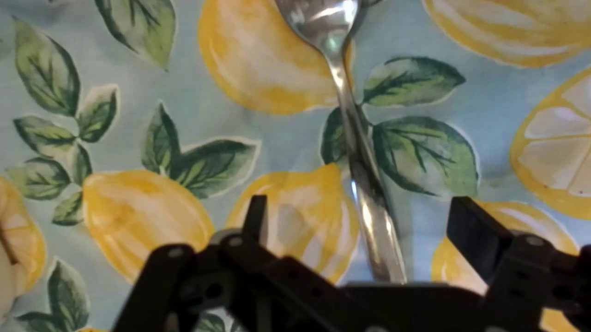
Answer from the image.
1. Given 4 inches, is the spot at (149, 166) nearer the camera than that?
No
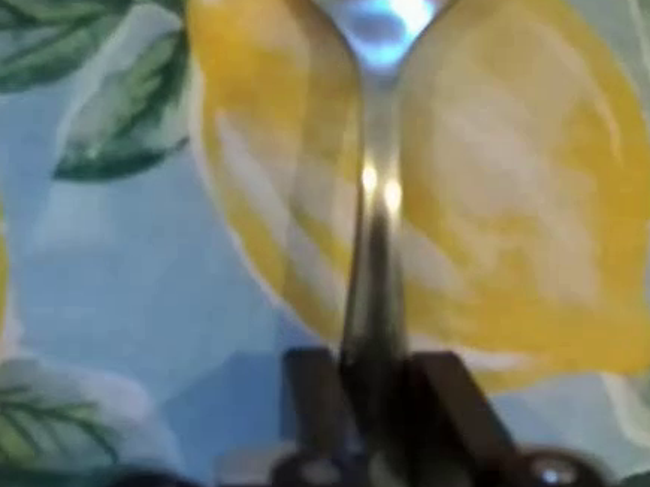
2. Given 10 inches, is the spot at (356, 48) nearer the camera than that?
Yes
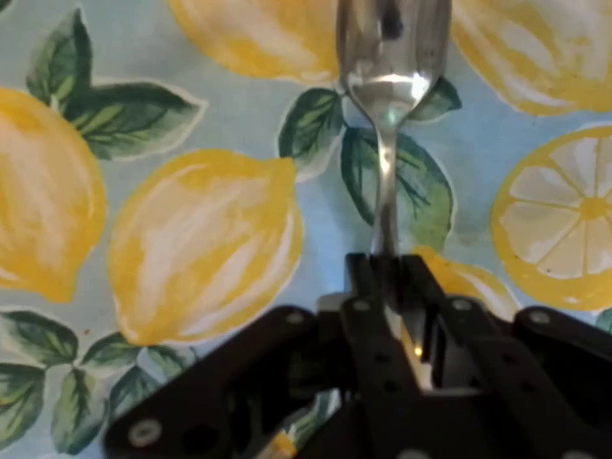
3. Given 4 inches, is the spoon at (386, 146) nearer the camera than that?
No
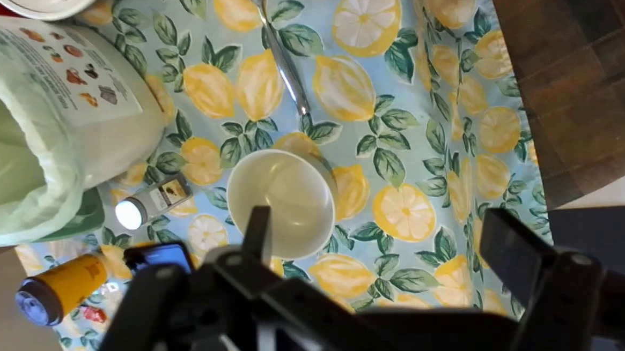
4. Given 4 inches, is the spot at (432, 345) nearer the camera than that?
Yes
